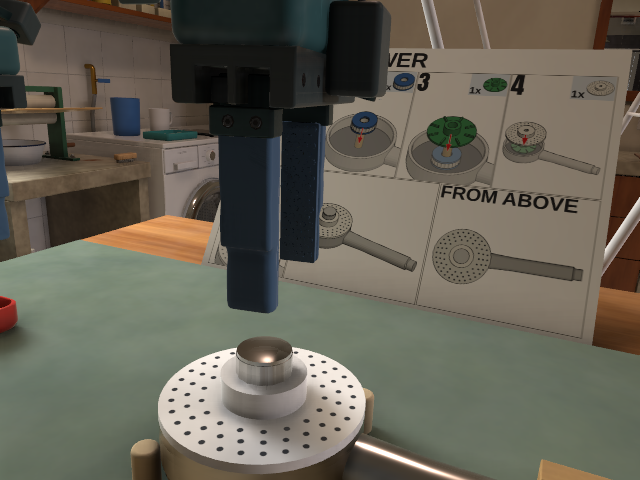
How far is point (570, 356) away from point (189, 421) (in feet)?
1.026

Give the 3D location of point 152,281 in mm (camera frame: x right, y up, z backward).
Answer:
(-175, -43, -534)

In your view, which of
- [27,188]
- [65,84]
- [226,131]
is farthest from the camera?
[65,84]

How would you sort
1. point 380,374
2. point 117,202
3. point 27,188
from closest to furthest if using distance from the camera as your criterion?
point 380,374
point 27,188
point 117,202

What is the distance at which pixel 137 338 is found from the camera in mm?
413

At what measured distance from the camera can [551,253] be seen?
1.586 feet

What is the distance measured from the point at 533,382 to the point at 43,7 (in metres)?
2.408

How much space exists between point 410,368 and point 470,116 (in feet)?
0.973

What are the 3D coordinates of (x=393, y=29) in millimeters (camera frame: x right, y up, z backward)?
(415, 1190, -2892)

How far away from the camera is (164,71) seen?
9.156 ft

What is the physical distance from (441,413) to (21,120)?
1925 millimetres

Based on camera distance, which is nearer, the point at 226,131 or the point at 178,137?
the point at 226,131

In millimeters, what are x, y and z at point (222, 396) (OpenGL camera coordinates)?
(-51, -81, -266)

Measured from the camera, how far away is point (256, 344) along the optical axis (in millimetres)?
270

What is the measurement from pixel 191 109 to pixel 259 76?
3040 millimetres

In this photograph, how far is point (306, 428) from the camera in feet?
0.821

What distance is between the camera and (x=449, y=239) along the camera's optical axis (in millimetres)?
520

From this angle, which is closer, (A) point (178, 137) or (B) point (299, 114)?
(B) point (299, 114)

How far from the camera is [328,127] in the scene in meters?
0.606

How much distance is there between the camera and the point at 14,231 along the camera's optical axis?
1552mm

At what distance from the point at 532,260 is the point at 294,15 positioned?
0.395m

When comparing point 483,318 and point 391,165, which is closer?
point 483,318

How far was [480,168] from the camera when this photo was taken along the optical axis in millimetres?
529
